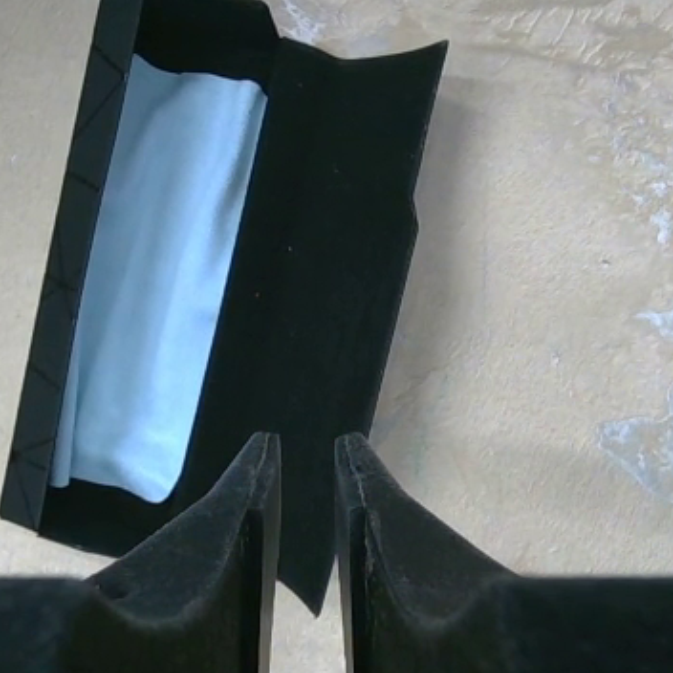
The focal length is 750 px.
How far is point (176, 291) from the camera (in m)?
0.236
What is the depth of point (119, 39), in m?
0.213
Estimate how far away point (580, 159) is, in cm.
22.6
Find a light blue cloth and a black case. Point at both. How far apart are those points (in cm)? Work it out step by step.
Light blue cloth: pixel (188, 130), depth ≈ 23.5 cm
Black case: pixel (327, 224), depth ≈ 22.6 cm
Difference across the image ≈ 5.4 cm
Depth difference = 23.5 - 22.6 = 0.9 cm
Straight-line distance = sqrt(difference across the image^2 + depth difference^2) = sqrt(5.4^2 + 0.9^2) = 5.5 cm
